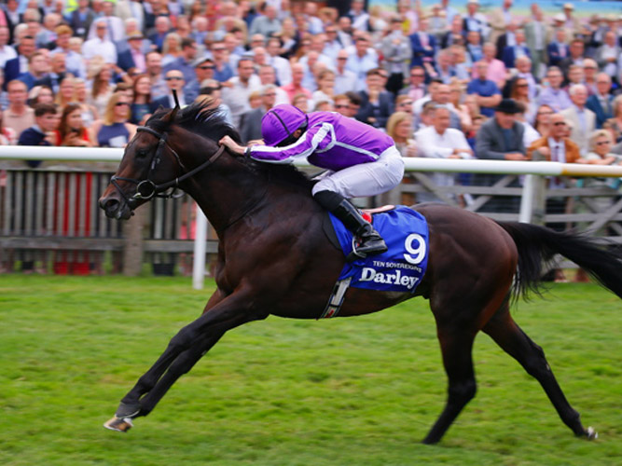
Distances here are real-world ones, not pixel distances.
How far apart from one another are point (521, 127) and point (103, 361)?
288 inches

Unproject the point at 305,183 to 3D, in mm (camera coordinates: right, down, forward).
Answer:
(-31, -275, 9867)

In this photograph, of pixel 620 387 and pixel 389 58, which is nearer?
pixel 620 387

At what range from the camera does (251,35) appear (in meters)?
23.4

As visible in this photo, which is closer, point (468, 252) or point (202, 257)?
point (468, 252)

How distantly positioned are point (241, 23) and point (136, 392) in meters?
14.4

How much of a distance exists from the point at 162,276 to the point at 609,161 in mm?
4848

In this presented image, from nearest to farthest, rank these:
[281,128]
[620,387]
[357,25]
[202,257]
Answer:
[281,128] < [620,387] < [202,257] < [357,25]

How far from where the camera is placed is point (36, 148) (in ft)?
47.3

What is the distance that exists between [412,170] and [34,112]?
11.2 ft

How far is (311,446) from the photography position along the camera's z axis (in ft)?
29.4

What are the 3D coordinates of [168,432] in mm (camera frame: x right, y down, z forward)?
(-733, 1028, 9191)

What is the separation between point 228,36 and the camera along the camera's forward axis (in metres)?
21.2

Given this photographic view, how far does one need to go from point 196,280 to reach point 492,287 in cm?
577

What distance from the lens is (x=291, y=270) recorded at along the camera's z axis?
928 centimetres

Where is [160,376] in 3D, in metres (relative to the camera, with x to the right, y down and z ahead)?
(-0.73, 0.70, 8.73)

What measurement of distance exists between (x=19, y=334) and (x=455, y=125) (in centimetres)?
701

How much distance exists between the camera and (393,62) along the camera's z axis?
22995 millimetres

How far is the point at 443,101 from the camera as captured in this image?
61.1 feet

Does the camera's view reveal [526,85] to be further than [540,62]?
No

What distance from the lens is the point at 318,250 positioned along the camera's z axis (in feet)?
30.9

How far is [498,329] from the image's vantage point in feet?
33.0

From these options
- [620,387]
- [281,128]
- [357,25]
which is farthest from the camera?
[357,25]
